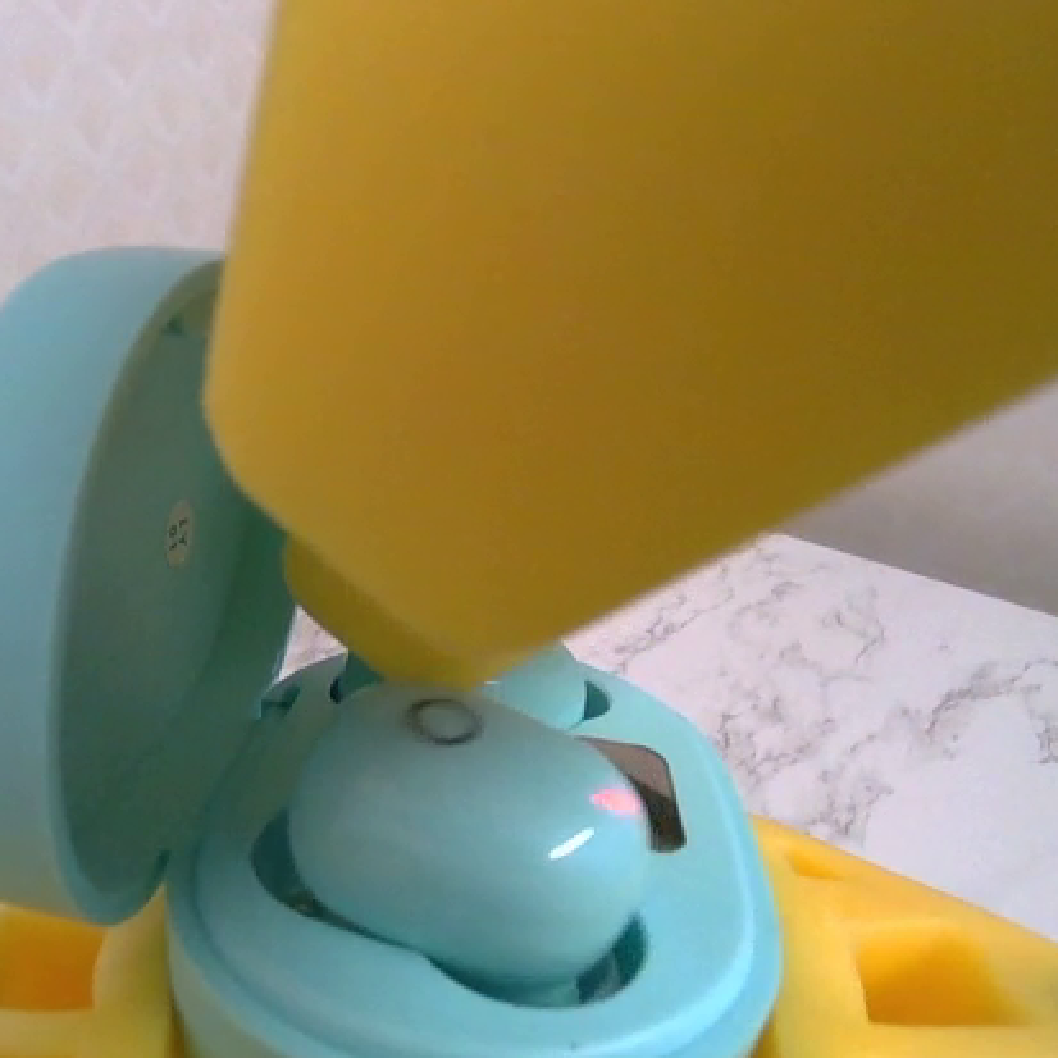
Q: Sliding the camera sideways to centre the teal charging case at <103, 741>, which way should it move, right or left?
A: left
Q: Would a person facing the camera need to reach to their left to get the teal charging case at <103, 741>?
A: no
